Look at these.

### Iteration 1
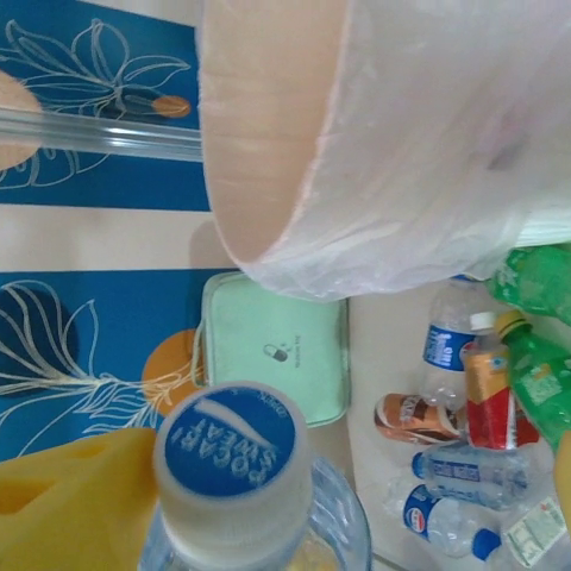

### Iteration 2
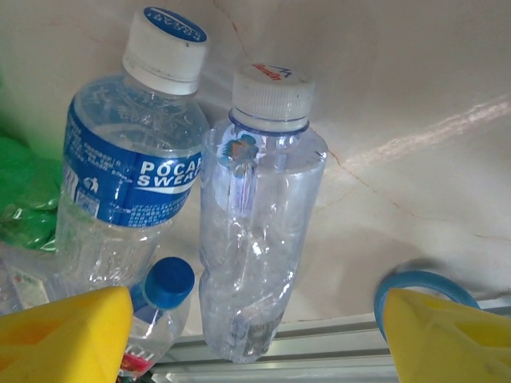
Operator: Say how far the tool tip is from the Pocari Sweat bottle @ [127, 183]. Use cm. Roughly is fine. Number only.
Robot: 8

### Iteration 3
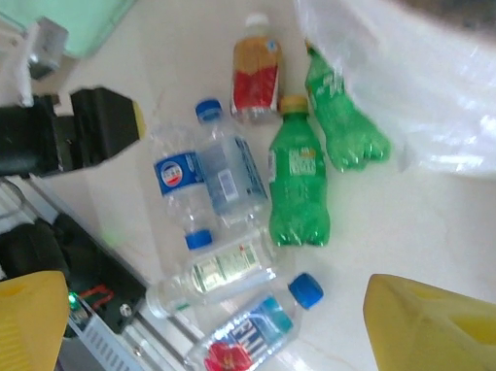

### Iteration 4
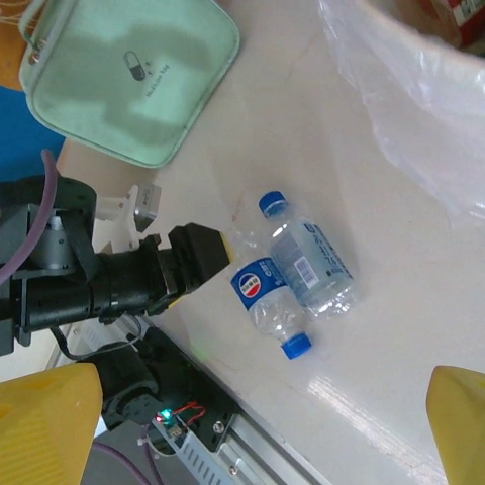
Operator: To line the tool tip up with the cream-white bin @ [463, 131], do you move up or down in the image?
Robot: up
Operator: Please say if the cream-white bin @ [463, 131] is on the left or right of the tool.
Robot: right
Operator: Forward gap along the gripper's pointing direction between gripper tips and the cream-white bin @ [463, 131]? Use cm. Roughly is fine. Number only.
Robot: 7
